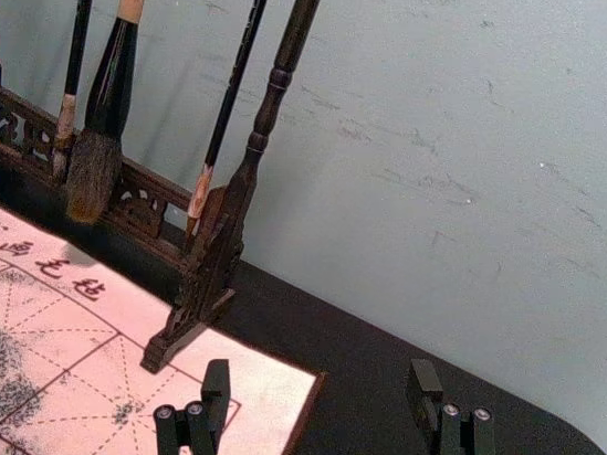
Question: What's the range from the camera to the spot at <186, 334> (cm)?
Answer: 30.6 centimetres

Question: What's the range from the camera to the spot at <4, 235> (cm)?
Answer: 35.3 centimetres

Question: What's the range from the camera to the spot at <20, 201> (cm)?
Answer: 40.1 centimetres

Question: What's the range from the camera to the spot at <255, 229> (cm)?
Answer: 44.5 centimetres

Question: What's the range from the camera to the spot at <401, 162> (cm)?
Answer: 38.6 centimetres

Question: What's the range from the camera to the spot at <383, 261> (cm)?
Answer: 41.6 centimetres

